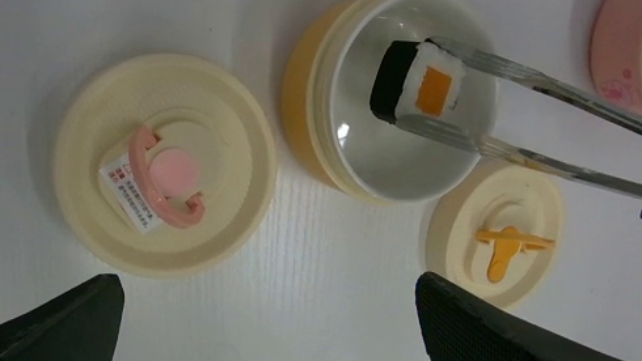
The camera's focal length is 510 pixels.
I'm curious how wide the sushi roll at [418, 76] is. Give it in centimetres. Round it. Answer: That'd be about 4 centimetres.
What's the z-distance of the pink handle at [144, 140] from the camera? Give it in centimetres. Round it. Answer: I'd say 25 centimetres.
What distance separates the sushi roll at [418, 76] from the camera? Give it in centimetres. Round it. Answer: Close to 25 centimetres.
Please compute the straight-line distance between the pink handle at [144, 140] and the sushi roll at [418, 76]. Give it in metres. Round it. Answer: My estimate is 0.14 metres.
